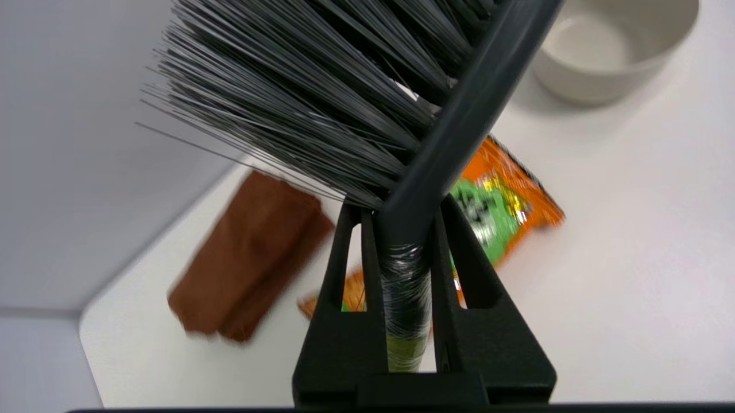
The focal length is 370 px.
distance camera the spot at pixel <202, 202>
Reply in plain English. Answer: The camera is 42.9 cm from the spot at pixel <202, 202>.
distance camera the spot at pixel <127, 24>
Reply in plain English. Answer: The camera is 28.1 cm from the spot at pixel <127, 24>.
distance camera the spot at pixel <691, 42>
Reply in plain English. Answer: The camera is 31.7 cm from the spot at pixel <691, 42>.
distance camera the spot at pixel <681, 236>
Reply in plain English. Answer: The camera is 27.4 cm from the spot at pixel <681, 236>.
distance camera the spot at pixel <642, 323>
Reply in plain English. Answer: The camera is 26.5 cm from the spot at pixel <642, 323>.
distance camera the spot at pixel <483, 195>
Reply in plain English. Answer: The camera is 28.3 cm from the spot at pixel <483, 195>.
